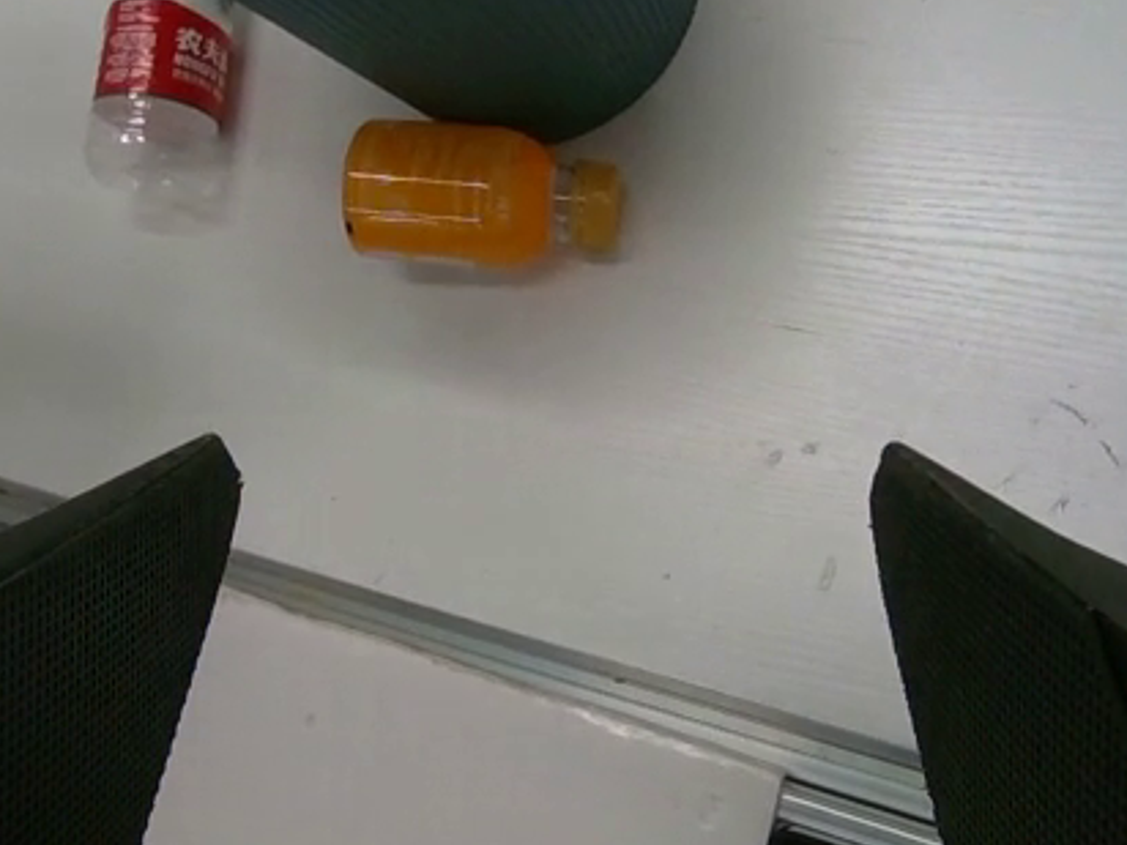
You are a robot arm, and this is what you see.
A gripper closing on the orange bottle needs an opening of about 5.8 centimeters.
